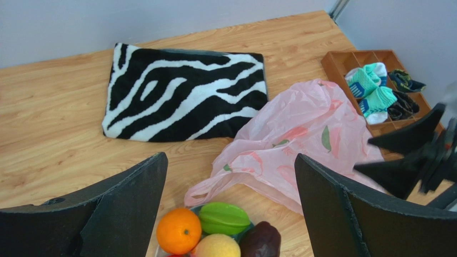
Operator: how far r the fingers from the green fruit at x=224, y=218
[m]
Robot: 0.304 m away.
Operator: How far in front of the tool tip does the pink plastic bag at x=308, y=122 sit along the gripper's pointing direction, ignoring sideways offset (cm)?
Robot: Roughly 23.1 cm ahead of the tips.
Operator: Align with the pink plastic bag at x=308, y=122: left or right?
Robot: I'm going with right.
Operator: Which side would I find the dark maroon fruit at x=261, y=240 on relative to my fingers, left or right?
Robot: Right, as far as I can tell.
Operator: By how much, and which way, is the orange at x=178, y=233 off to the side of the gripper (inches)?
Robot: Best guess: 3.4 in to the left.
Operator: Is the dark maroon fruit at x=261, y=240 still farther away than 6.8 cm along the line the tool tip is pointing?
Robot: Nope
